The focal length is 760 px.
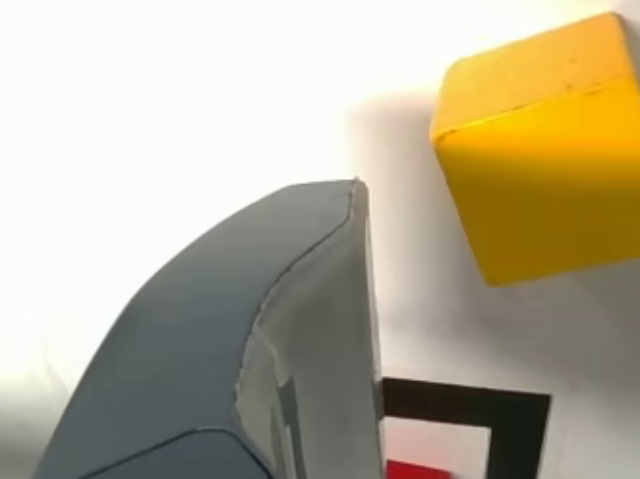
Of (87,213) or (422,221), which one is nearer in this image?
(422,221)

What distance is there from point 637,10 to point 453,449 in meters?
0.15

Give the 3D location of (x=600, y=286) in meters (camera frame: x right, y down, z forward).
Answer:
(0.078, 0.013, 0.207)

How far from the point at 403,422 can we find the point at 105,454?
0.19 m

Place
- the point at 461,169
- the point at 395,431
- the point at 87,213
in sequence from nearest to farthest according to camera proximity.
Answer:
the point at 461,169
the point at 87,213
the point at 395,431

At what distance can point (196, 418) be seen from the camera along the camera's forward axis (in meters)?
0.08

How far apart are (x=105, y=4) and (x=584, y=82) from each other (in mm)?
120

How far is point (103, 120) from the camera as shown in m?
0.21

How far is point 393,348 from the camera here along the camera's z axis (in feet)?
0.78

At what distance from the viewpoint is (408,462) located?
0.865ft

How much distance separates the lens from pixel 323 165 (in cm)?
20.5

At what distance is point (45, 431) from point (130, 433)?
24.5 centimetres

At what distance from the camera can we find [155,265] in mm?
239

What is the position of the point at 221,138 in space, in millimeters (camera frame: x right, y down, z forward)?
(-27, -27, 208)

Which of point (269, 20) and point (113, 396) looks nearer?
point (113, 396)

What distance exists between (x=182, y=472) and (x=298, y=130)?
0.456ft

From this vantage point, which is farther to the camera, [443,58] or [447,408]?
[447,408]

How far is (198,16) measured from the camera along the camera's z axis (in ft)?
0.62

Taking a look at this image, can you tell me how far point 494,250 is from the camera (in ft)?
0.52

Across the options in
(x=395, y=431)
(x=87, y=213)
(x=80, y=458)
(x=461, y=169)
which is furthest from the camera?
(x=395, y=431)

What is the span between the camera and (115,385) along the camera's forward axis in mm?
85

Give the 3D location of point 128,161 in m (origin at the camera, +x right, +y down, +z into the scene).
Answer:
(-0.054, -0.022, 0.219)

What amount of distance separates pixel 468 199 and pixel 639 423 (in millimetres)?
123
